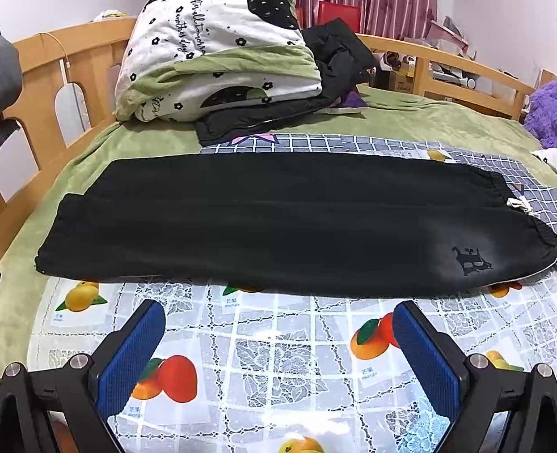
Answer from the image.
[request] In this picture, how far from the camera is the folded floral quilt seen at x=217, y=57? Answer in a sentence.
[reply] In this image, the depth of the folded floral quilt seen at x=217, y=57 is roughly 0.604 m.
